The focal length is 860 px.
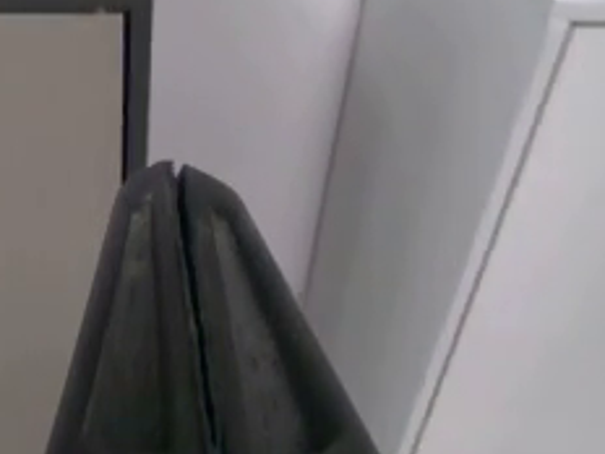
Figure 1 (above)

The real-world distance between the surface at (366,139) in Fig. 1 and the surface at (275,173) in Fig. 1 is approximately 12.3 cm.
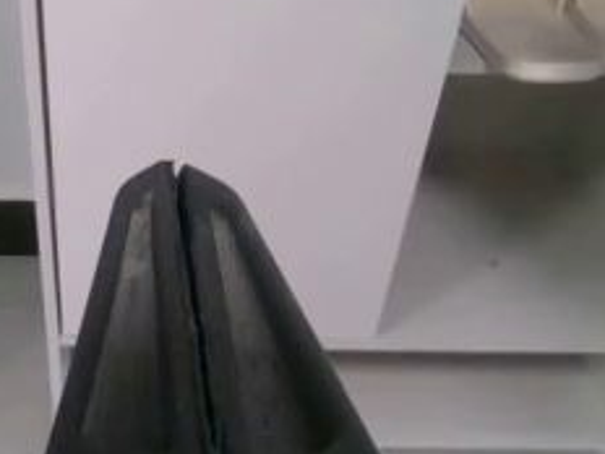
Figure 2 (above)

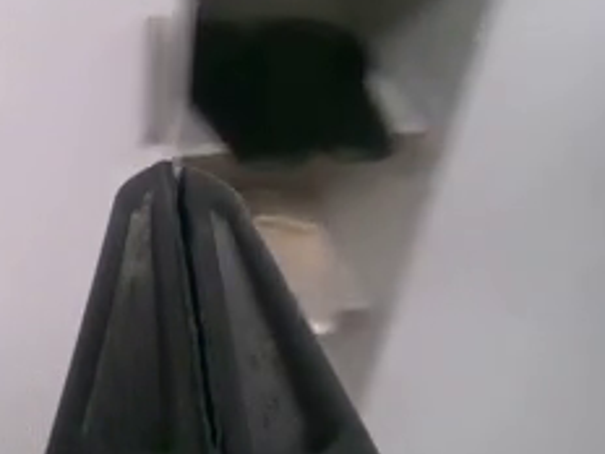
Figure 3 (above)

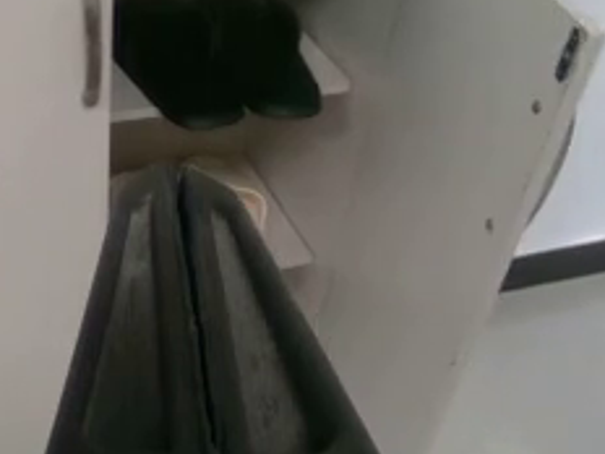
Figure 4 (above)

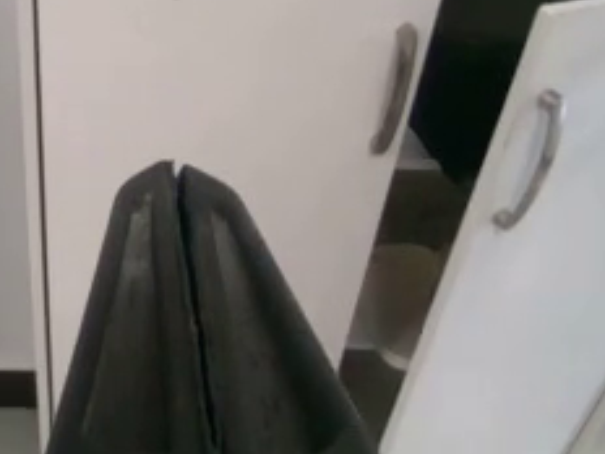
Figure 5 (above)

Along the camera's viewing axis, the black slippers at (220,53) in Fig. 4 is 70.9 cm out.
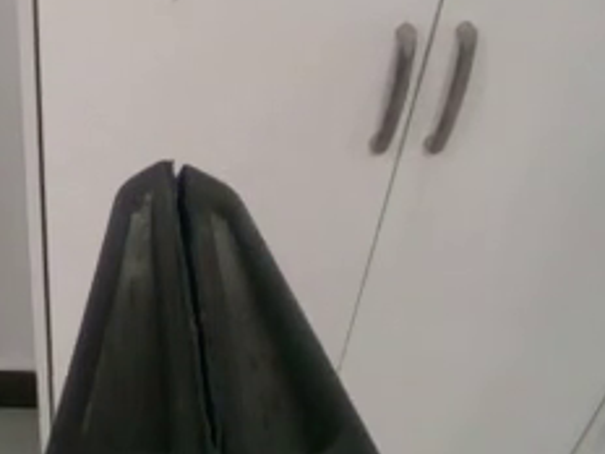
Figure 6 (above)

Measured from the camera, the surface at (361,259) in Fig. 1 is 65.9 cm away.
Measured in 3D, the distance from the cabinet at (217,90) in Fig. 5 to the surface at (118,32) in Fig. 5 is 7.2 cm.
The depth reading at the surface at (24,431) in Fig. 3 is 67.8 cm.
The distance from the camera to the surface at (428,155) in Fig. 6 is 59.4 cm.
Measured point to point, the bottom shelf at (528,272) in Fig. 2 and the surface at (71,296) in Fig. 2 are 36.8 cm apart.
